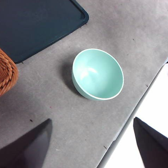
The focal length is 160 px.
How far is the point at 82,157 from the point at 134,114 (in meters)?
0.169

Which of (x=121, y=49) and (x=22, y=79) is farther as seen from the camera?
(x=121, y=49)

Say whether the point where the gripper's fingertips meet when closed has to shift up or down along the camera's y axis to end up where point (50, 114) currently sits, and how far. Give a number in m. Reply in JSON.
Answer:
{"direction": "down", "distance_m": 0.029}

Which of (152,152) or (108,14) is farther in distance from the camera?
(108,14)

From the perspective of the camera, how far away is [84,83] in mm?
374

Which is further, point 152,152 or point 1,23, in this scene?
point 1,23

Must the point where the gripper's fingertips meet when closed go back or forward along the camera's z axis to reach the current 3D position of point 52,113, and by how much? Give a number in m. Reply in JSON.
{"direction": "forward", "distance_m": 0.198}

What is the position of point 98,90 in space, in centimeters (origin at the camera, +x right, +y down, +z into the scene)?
(3.6, 1.5, 37.8)

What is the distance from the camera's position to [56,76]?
35.6 cm

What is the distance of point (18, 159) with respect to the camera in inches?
3.10

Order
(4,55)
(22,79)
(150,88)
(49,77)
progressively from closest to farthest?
(4,55)
(22,79)
(49,77)
(150,88)

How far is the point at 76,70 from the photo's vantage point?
367 millimetres

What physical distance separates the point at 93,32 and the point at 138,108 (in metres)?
0.244

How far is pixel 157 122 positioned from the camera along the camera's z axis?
16.16 inches

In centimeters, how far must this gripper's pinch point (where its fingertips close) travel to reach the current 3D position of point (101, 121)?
23.8

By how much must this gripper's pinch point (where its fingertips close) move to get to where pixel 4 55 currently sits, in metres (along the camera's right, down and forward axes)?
(-0.136, -0.075, 0.143)

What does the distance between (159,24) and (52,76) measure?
48.4 cm

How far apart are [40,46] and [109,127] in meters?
0.239

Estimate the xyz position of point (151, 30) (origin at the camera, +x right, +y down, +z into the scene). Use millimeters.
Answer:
(245, -194, 564)

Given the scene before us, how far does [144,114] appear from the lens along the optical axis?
405 millimetres

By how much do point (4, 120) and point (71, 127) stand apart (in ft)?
0.395

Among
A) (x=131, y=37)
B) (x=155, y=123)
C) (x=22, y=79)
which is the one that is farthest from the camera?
(x=131, y=37)

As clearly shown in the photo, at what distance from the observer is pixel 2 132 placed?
0.913ft

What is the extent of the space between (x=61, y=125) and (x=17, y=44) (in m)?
0.194

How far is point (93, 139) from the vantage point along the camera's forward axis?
0.330 metres

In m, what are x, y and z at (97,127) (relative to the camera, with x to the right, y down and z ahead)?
(0.028, 0.095, 0.343)

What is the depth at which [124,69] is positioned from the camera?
440 mm
